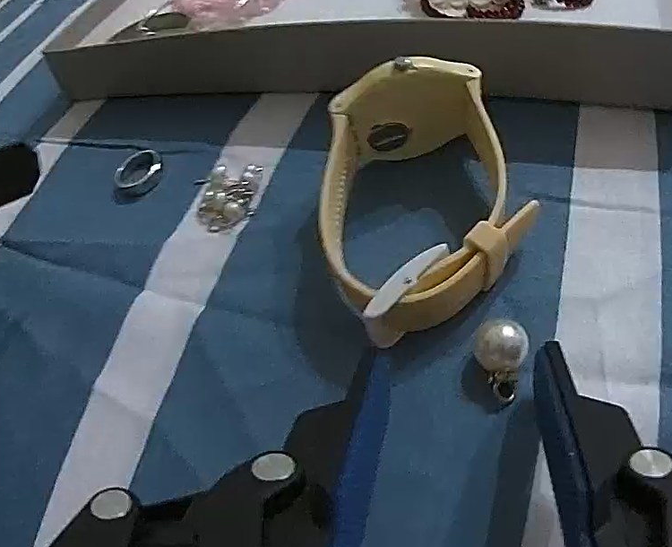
Depth reading at the single pearl pendant at column 497, row 347? Answer in centimetres. Number only.
12.5
Measure the straight-line distance from the point at column 145, row 460 to the point at column 358, row 143. Answer in centimetres. Number only.
11.4
Depth to the yellow watch at column 413, row 195, please. Answer in centimetres. Number only.
17.2
